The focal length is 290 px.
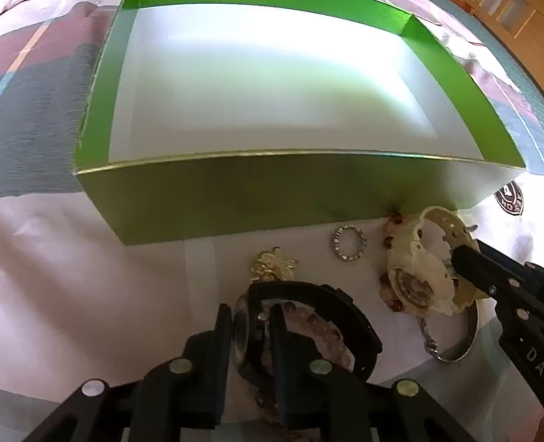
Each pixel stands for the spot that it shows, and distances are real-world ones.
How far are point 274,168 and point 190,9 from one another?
204 mm

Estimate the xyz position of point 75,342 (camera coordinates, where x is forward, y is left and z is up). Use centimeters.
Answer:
(11.0, 9.9, -6.1)

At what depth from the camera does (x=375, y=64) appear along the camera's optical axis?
27.2 centimetres

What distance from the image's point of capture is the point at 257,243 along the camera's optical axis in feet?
0.511

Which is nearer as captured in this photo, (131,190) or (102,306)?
(131,190)

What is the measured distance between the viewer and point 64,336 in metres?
0.109

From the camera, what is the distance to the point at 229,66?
21.3 cm

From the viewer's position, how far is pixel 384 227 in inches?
7.07

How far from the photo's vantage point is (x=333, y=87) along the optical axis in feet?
0.759

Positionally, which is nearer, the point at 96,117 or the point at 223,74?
the point at 96,117

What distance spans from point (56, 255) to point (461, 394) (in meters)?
0.283

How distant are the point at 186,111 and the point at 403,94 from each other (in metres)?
0.222

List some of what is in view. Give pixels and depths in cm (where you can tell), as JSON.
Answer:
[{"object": "bedspread", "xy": [16, 298], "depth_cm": 10.7}, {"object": "silver bangle", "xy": [458, 339]}, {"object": "rhinestone ring", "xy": [348, 243]}, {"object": "black wristwatch", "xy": [309, 321], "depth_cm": 12.1}, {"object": "gold brooch", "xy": [274, 265], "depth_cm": 14.2}]

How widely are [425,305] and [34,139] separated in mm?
280

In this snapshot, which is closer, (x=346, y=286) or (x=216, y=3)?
(x=346, y=286)

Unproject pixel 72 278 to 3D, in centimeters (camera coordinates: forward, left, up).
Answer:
(12.2, 10.5, -2.9)

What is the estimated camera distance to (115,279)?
0.424ft

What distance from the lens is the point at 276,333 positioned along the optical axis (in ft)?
0.315
